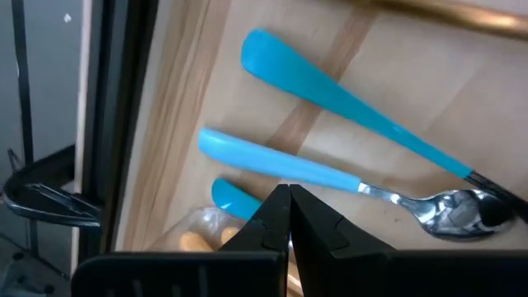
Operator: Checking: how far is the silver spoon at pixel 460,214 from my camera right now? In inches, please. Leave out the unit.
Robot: 4.6
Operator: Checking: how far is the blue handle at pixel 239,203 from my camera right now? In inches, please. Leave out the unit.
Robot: 6.1
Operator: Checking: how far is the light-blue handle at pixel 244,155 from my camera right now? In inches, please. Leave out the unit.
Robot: 5.5
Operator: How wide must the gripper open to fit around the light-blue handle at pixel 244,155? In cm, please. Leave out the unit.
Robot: 1.3
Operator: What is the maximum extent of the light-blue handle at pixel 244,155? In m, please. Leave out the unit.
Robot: 0.086
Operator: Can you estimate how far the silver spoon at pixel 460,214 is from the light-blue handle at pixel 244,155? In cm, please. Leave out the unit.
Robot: 10.4
